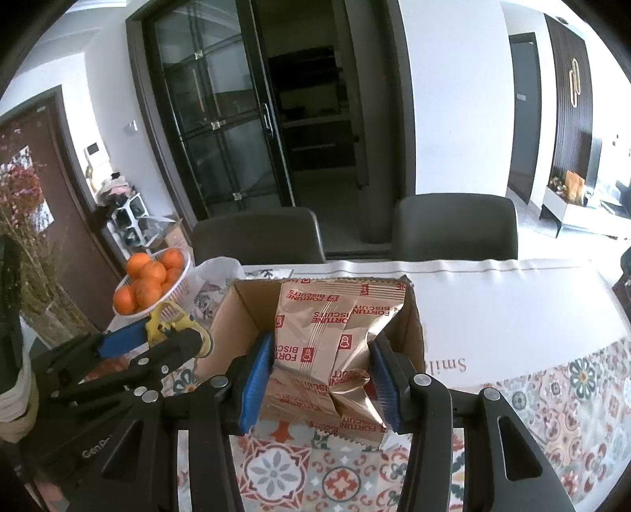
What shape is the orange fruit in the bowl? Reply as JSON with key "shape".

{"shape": "round"}

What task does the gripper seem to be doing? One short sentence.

It seems to be moving a shiny packet into or out of a cardboard box.

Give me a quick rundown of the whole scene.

A black gripper with blue pads is at a dining table with a patterned cloth, around a shiny packet with red print at an open cardboard box. A bowl of orange fruit and something yellow sit to the left. Two dark chairs, a glass-paned door and a bright hallway are in the background.

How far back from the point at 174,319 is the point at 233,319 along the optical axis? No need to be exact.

about 170 mm

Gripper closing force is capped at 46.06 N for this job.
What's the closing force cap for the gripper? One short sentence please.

The closing force cap is 46.06 N.

